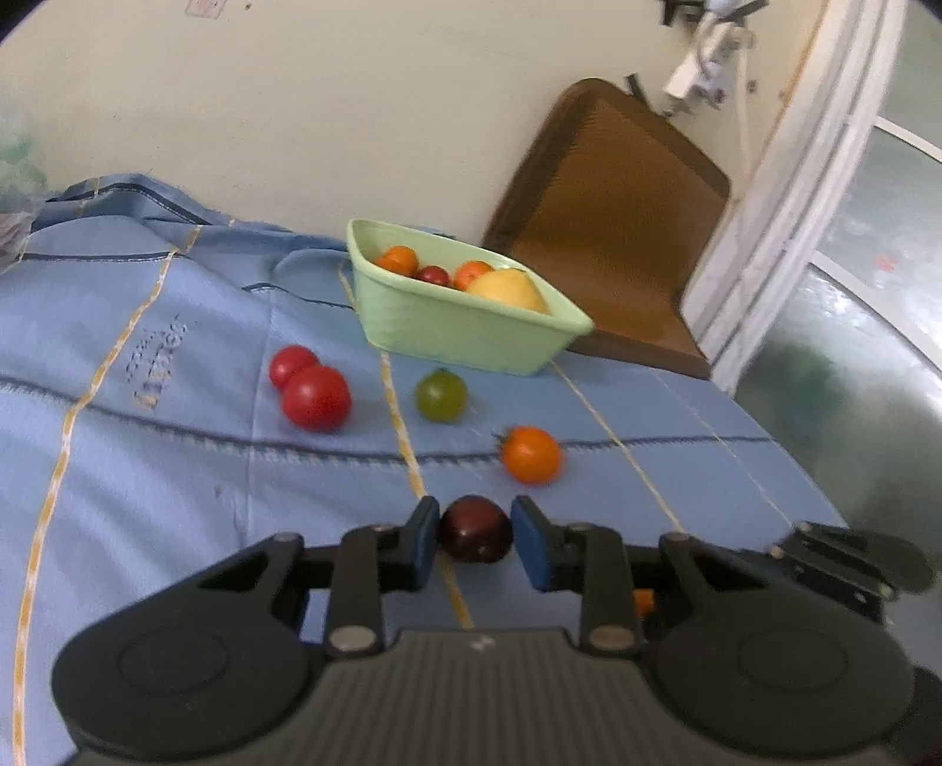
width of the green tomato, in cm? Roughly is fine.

Best guess: 3 cm.

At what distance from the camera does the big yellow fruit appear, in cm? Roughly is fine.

About 29 cm from the camera.

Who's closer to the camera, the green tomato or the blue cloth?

That would be the blue cloth.

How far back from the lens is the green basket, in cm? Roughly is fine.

The depth is 25 cm.

